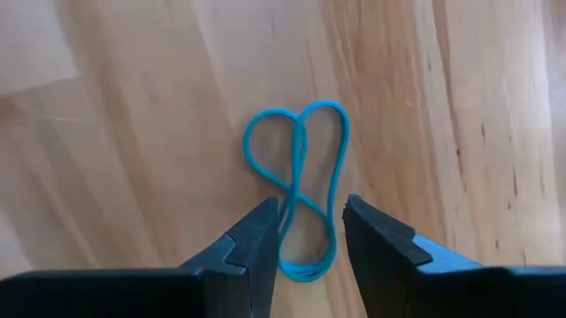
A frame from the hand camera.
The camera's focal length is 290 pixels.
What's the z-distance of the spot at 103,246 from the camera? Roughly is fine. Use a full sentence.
The camera's distance to the spot at 103,246 comes out to 110 millimeters.

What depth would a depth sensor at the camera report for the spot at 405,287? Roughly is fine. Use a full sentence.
From where the picture was taken, the spot at 405,287 is about 61 millimeters away.

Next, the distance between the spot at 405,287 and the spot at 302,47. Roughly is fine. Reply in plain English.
Straight-line distance, the spot at 405,287 to the spot at 302,47: 85 millimeters.

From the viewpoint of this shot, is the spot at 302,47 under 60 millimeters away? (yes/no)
No

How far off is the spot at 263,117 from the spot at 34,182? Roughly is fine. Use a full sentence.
The direct distance between the spot at 34,182 and the spot at 263,117 works out to 86 millimeters.

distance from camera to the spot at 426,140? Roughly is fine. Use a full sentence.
Measured from the camera, the spot at 426,140 is 120 millimeters away.

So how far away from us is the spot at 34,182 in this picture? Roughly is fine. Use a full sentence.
The range from the camera to the spot at 34,182 is 102 millimeters.

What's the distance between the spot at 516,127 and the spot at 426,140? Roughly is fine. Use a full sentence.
Going straight from the spot at 516,127 to the spot at 426,140 covers 42 millimeters.

